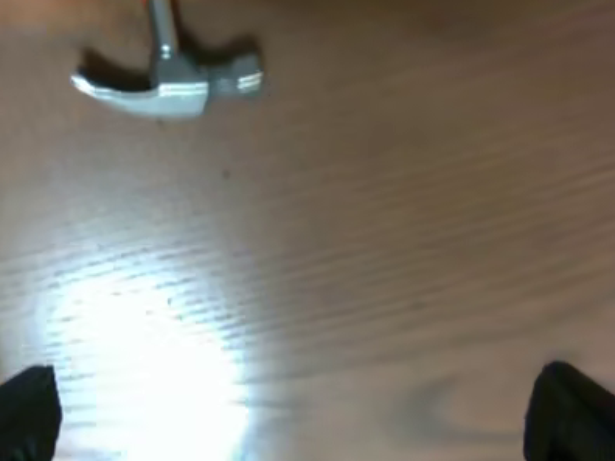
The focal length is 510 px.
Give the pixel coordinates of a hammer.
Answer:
(163, 79)

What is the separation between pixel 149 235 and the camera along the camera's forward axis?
200mm

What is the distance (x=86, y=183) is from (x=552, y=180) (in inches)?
7.67

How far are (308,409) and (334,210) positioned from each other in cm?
9.7

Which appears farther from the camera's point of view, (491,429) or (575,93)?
(491,429)

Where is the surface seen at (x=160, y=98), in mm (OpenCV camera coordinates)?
(-54, -48, 178)

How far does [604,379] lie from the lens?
0.269 meters

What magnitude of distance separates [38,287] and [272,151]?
11.2 centimetres

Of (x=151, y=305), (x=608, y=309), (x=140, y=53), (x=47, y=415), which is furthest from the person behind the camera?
(x=608, y=309)

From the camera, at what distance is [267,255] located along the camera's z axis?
0.698ft

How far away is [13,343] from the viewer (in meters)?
0.201

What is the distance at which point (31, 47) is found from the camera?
0.171 metres

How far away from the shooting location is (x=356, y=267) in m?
0.223

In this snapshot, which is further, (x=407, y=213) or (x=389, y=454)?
(x=389, y=454)

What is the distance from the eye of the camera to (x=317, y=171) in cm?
20.7

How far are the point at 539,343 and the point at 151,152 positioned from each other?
7.87 inches

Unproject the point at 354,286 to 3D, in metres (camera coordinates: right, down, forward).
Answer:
(0.020, 0.024, 0.225)

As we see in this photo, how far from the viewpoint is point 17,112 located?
0.176 m
